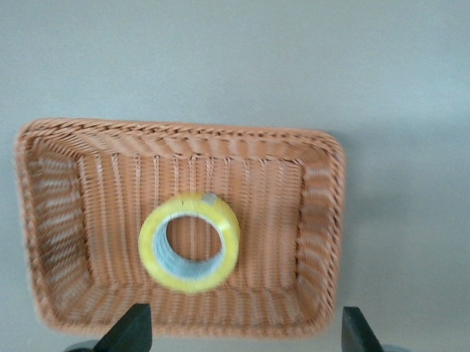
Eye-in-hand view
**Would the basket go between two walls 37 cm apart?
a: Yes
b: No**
a: Yes

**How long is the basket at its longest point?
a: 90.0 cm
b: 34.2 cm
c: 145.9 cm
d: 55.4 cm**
b: 34.2 cm

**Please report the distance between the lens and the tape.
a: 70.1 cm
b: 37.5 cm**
b: 37.5 cm

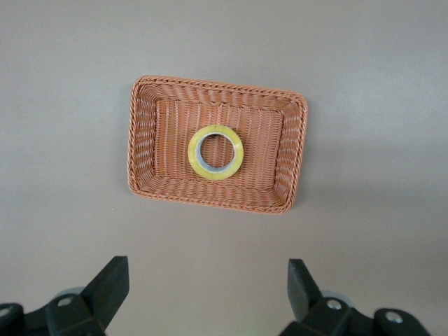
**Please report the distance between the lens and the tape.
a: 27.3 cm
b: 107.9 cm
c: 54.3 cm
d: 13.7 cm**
c: 54.3 cm

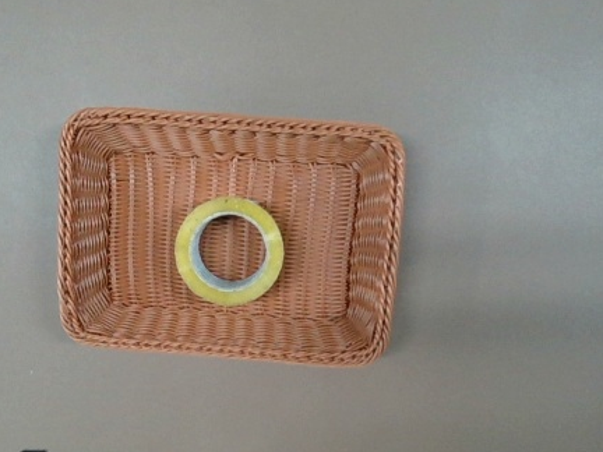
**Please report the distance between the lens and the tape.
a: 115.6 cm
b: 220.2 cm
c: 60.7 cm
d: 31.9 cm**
c: 60.7 cm

